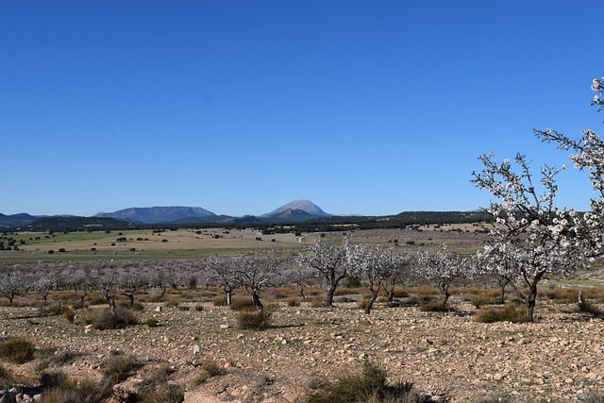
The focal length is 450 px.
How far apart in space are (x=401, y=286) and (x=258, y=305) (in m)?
33.3

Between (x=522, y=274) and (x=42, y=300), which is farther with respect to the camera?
(x=42, y=300)

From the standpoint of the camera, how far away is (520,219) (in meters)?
10.4

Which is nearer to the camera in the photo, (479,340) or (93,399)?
(93,399)

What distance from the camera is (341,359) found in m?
14.6

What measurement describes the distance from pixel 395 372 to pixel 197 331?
11.1 meters

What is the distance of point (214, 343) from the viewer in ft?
60.0

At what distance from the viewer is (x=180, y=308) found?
3269 centimetres

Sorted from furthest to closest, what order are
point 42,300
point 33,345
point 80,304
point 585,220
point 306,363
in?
point 42,300, point 80,304, point 33,345, point 306,363, point 585,220

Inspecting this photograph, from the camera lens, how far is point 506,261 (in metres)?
21.8

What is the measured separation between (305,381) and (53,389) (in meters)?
8.16

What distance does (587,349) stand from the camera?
14500mm

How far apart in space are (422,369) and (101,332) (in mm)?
16282

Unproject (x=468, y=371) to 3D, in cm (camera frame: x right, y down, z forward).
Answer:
(471, 481, 1263)

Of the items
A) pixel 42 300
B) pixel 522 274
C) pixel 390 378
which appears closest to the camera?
pixel 390 378

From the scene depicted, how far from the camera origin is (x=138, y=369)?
609 inches

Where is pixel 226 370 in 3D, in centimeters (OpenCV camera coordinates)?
(-240, 540, 1428)

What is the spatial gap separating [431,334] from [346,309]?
12158 mm

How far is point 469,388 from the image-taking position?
11156 millimetres

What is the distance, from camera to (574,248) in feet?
35.2

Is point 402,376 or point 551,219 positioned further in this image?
point 402,376

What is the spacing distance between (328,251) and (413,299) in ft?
29.2

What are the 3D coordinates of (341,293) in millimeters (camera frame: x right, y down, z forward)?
(4126, 9743, 47031)
